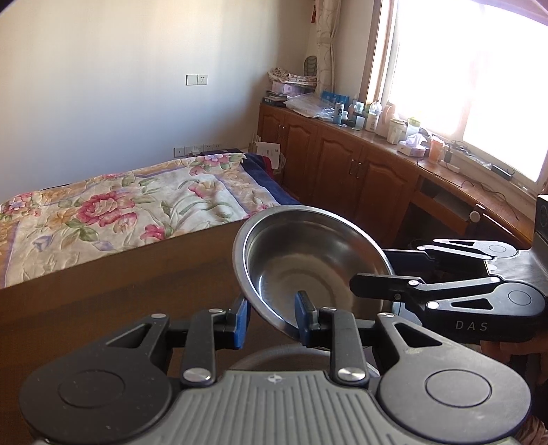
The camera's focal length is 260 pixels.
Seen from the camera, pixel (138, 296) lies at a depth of 30 centimetres.
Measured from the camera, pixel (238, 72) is 191 centimetres away.
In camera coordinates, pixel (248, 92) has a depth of 205 centimetres.
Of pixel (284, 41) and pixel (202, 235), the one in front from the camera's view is pixel (202, 235).
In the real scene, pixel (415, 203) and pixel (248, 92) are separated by 163 centimetres, point to point.
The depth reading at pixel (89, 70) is 126 centimetres.
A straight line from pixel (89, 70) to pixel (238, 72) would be 120 centimetres long.
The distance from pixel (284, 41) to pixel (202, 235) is 223 centimetres.
